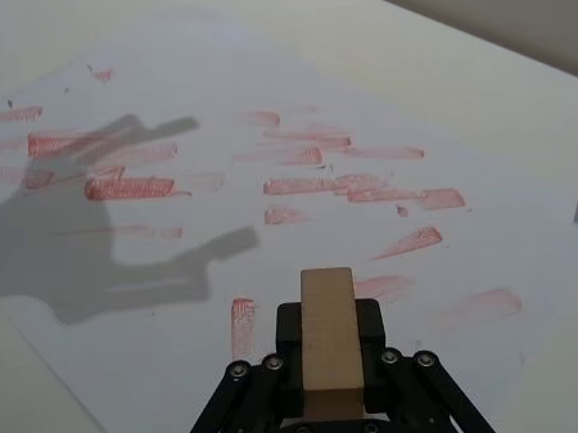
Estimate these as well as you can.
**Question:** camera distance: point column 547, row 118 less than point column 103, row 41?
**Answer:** yep

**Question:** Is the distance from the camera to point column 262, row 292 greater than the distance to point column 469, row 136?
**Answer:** nope

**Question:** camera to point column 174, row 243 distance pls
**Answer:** The depth is 9.0 inches.

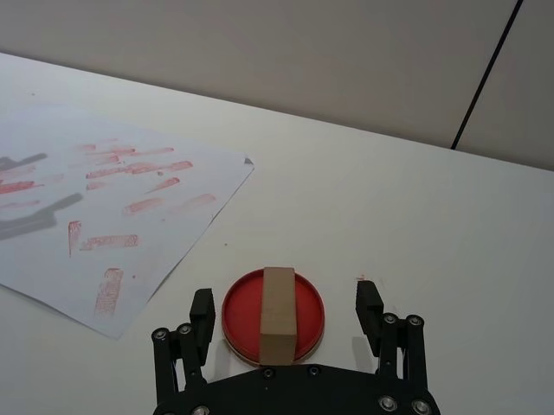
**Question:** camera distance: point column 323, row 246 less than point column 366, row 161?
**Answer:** yep

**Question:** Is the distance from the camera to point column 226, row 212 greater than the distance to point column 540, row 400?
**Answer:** yep

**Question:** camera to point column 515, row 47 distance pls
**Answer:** The depth is 11.7 inches.

